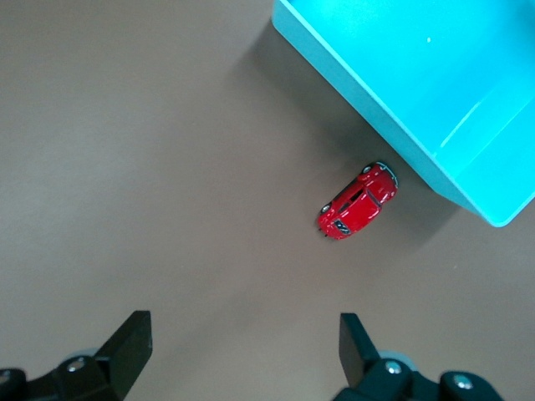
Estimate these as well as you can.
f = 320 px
1. Which way must you shift to be aligned with the toy: left or right?
A: right B: left
A
2. How far do I shift left or right to line up with the box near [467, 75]?
A: left by 25.3 centimetres B: right by 25.3 centimetres
B
3. If the hand keeps moving straight where it points, how far until the fingertips are level with the toy?
A: 21.7 centimetres B: 11.9 centimetres
A
4. How far is the box beyond where the jaws currently end, along the gripper axis?
A: 13.5 centimetres B: 24.4 centimetres
B
5. Please tell me how far I should go up or down in the gripper's frame to center on the box.
A: up by 18.5 centimetres B: down by 18.5 centimetres
A
